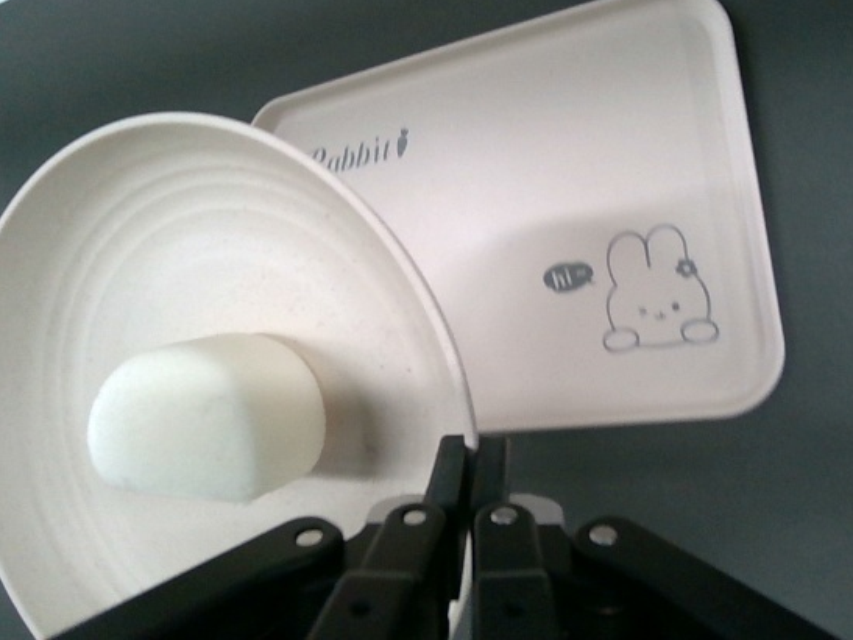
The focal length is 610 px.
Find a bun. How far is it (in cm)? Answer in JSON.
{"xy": [209, 414], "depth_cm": 15.4}
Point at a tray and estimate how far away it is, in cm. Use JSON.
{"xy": [593, 156], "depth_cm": 32.9}
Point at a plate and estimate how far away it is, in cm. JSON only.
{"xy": [200, 233], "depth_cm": 18.8}
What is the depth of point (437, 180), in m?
0.36
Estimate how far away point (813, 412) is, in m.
0.29
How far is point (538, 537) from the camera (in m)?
0.12
